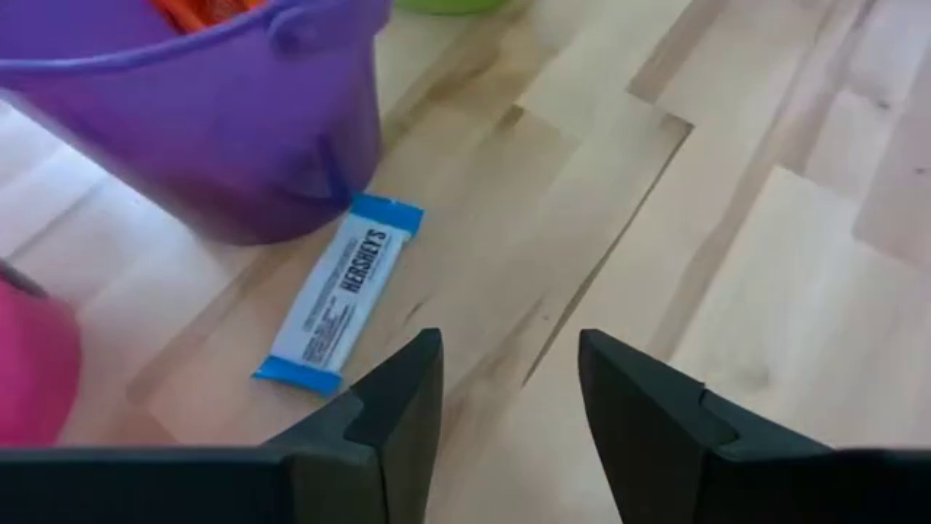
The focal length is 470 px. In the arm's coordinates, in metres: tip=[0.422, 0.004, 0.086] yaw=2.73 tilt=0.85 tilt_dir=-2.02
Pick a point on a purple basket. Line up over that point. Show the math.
Purple basket: pixel (218, 118)
Where the gripper would land: (487, 419)
Offset right in the picture ~ -0.084 m
Offset up in the picture ~ 0.068 m
Picture right, in the arm's axes = (cos(yaw), sin(yaw)) = (cos(2.73), sin(2.73)) = (-0.916, 0.400)
Picture up, in the arm's axes = (-sin(yaw), cos(yaw)) = (-0.400, -0.916)
Move = offset right * picture right + offset up * picture up = -0.084 * (-0.916, 0.400) + 0.068 * (-0.400, -0.916) = (0.050, -0.096) m
Goal = tip + move = (0.422, 0.004) + (0.050, -0.096) = (0.472, -0.092) m
Distance to move = sqrt(0.050**2 + (-0.096)**2) = 0.108 m
Already lined up (within 0.02 m)? 0.108 >= 0.02, so no
